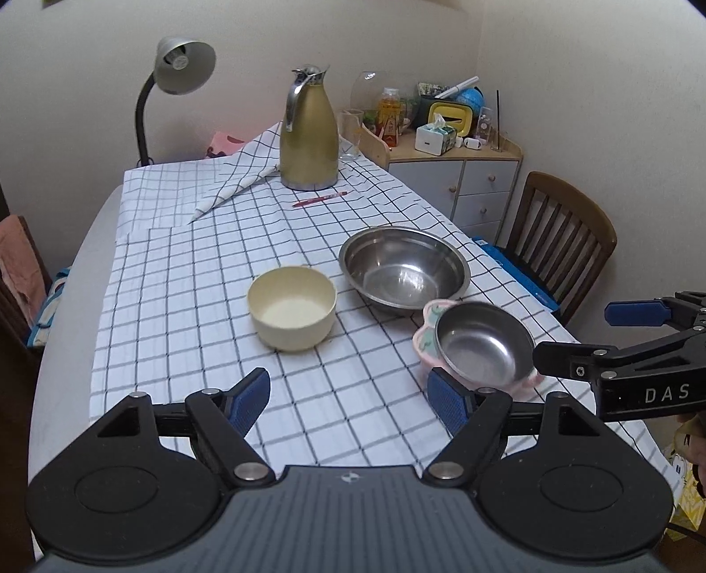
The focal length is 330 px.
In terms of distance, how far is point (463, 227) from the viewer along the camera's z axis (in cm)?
118.6

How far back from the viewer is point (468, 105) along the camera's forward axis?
40.63 inches

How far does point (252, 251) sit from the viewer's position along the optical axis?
0.560 meters

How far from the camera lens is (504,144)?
1.106m

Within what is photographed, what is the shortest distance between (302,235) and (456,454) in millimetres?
568

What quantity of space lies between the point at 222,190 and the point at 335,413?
22.17 inches

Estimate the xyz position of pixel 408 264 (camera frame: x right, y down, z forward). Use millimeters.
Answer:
(89, -36, 532)

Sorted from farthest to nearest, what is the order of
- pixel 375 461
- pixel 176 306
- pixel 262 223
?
pixel 262 223 → pixel 176 306 → pixel 375 461

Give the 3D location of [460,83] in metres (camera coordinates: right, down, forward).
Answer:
(0.445, -0.846, 1.140)

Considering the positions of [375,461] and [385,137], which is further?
[385,137]

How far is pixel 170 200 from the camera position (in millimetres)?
664

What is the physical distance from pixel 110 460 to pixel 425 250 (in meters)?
0.520

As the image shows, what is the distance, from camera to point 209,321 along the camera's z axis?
432 mm

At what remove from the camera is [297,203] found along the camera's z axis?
696 mm

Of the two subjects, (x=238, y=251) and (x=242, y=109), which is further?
(x=242, y=109)

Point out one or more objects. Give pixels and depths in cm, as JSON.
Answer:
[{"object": "steel insert", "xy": [482, 347], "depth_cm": 38.7}, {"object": "desk lamp", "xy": [185, 65], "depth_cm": 54.0}, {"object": "cream bowl", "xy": [291, 309], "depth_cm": 45.4}, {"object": "gold thermos jug", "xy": [309, 132], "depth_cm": 66.8}, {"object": "wooden chair", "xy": [562, 238], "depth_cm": 99.3}, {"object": "red pen", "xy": [320, 199], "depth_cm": 71.9}]

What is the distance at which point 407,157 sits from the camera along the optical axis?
90.4 cm

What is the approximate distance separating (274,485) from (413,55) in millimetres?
1332
